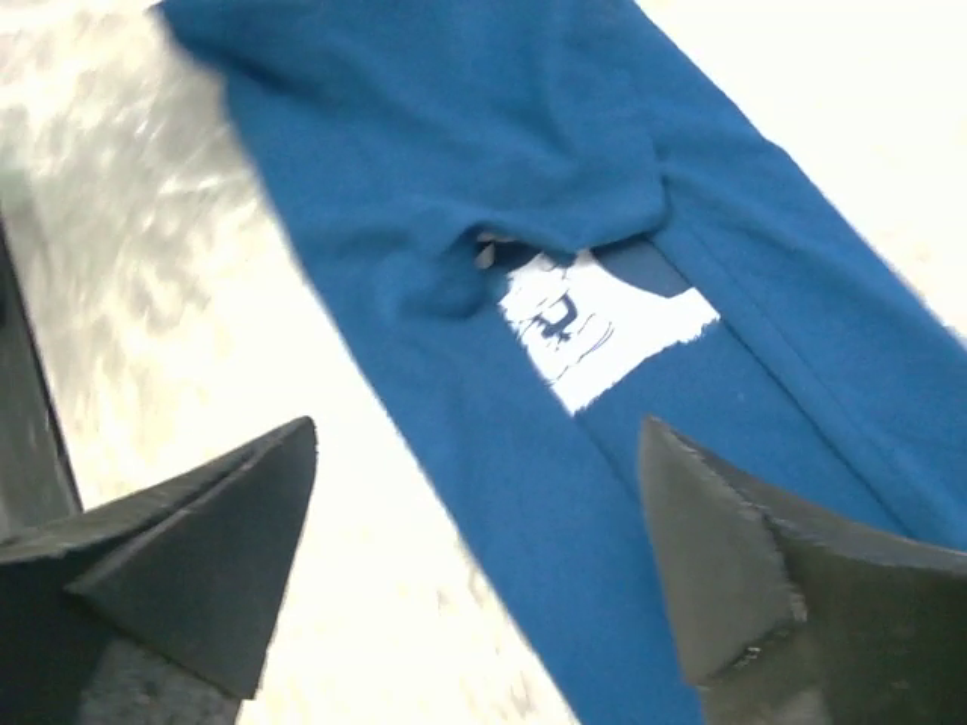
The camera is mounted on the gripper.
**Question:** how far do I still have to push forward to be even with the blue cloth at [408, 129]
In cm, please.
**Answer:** roughly 23.5 cm

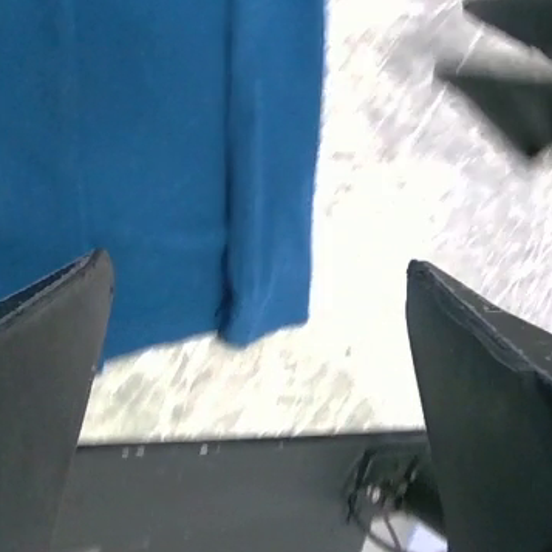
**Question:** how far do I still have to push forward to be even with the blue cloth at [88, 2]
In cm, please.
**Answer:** roughly 17.7 cm

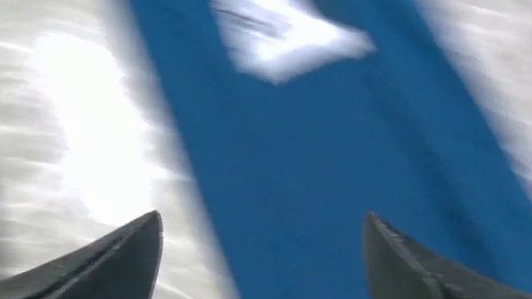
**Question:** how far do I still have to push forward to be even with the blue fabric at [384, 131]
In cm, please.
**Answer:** roughly 15.3 cm

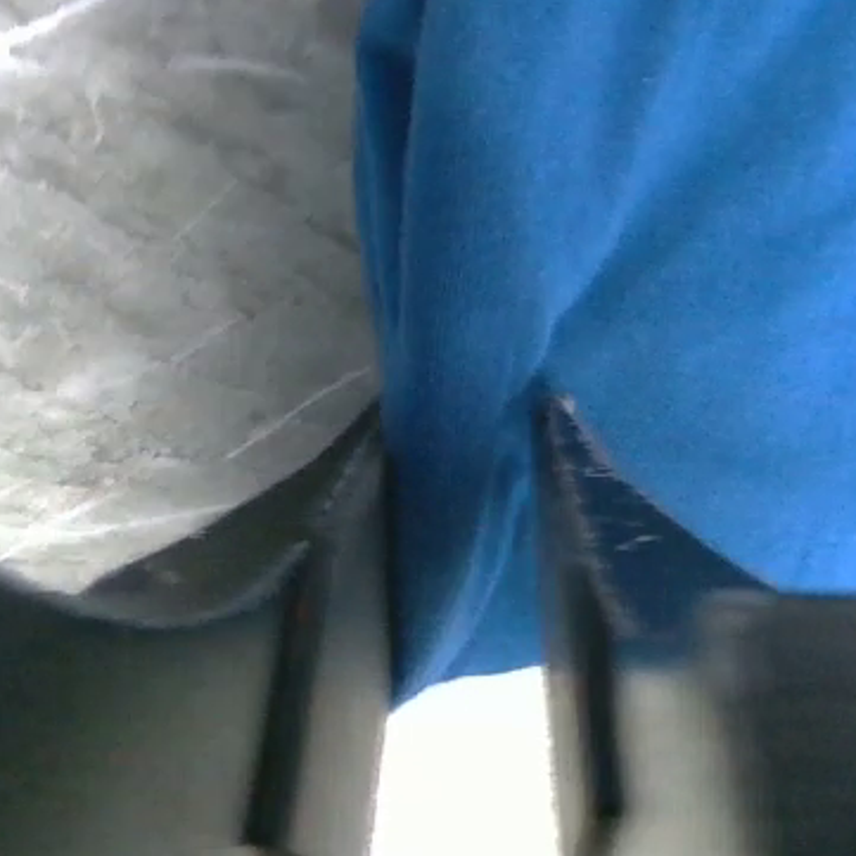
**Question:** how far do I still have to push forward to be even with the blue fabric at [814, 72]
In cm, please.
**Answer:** roughly 4.2 cm

